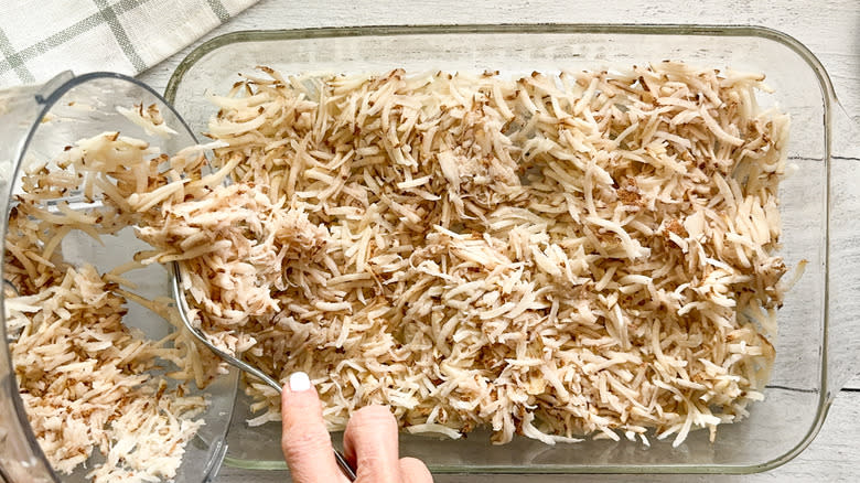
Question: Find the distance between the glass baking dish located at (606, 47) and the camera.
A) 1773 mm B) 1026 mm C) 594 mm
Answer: C

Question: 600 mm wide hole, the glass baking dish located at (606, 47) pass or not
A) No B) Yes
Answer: B

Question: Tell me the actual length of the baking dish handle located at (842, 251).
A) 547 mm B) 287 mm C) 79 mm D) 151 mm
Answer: D

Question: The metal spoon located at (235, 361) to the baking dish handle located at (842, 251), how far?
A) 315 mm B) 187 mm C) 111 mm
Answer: A

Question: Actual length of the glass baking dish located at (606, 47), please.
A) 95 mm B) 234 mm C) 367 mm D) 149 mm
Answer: C

